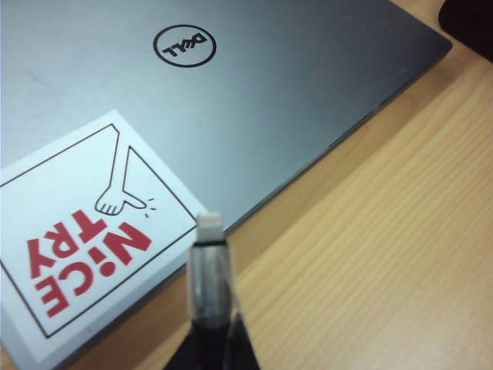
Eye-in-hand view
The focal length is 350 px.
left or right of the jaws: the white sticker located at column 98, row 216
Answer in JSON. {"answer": "left"}
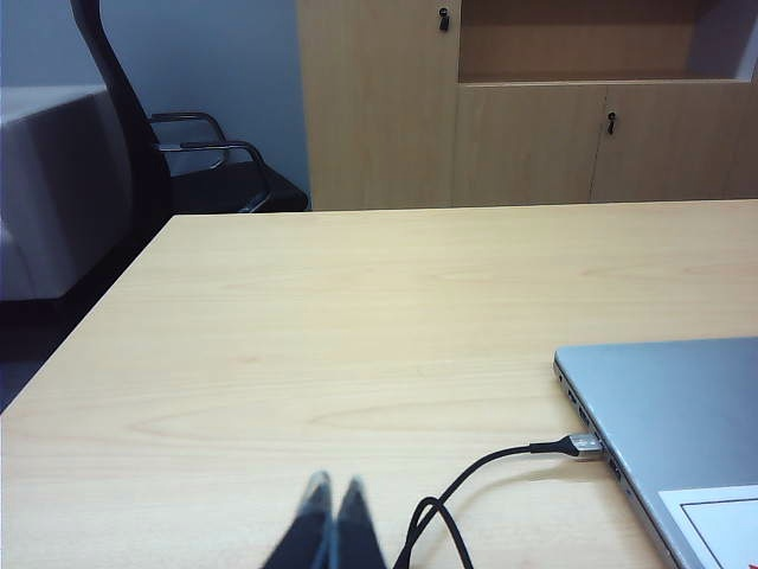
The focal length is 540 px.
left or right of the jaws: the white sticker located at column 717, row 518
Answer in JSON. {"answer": "right"}
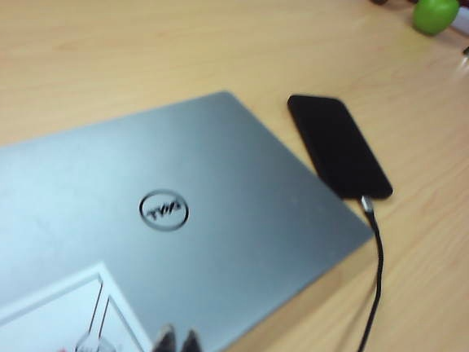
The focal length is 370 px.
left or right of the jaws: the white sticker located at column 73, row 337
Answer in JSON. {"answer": "left"}
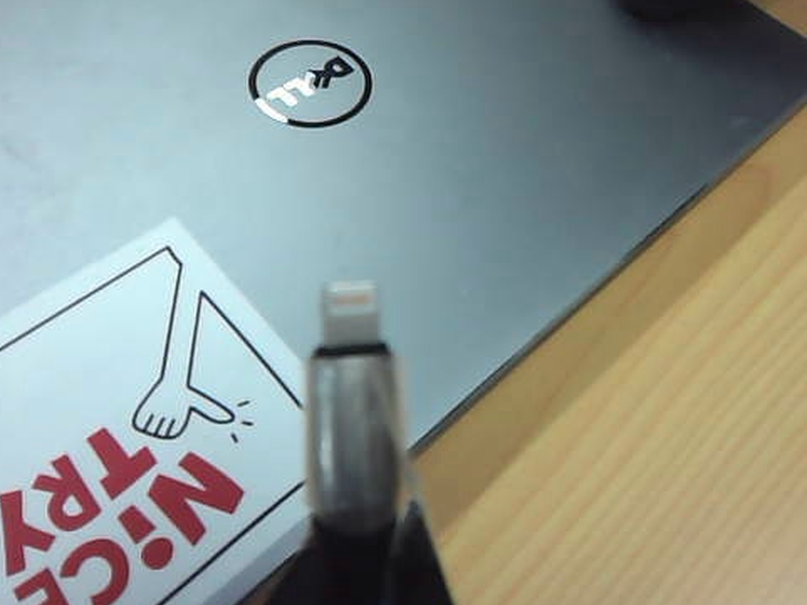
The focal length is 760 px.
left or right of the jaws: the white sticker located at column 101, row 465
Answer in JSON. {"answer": "left"}
